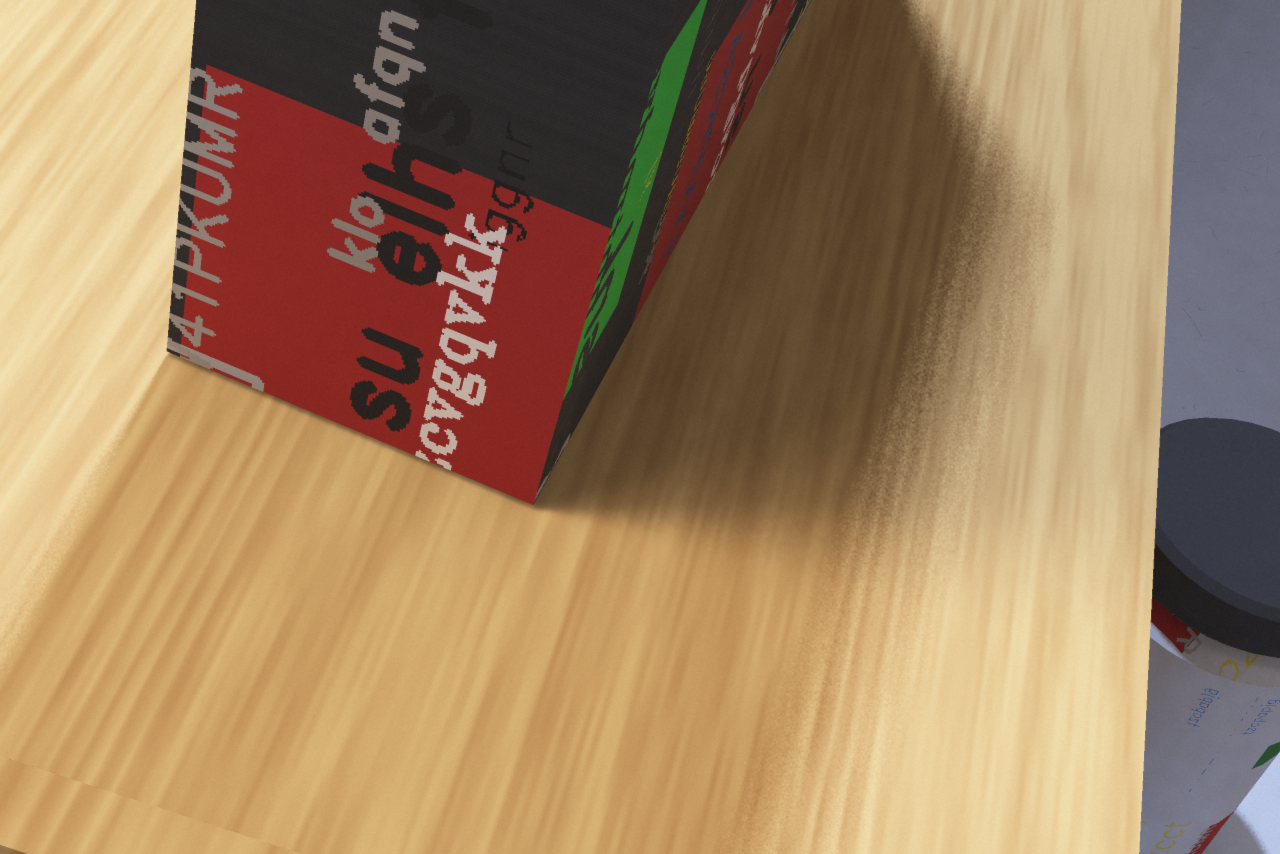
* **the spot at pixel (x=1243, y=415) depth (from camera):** 179.0 cm
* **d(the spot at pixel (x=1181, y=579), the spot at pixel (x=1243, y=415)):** 142.2 cm
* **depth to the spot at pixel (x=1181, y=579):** 43.1 cm
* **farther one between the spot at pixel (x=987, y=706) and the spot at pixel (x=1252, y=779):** The spot at pixel (x=1252, y=779)
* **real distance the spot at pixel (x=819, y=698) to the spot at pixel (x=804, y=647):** 0.8 cm
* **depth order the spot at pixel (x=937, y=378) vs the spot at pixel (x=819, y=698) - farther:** The spot at pixel (x=937, y=378)
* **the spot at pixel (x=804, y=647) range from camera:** 26.7 cm
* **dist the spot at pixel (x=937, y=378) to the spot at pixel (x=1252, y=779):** 20.9 cm
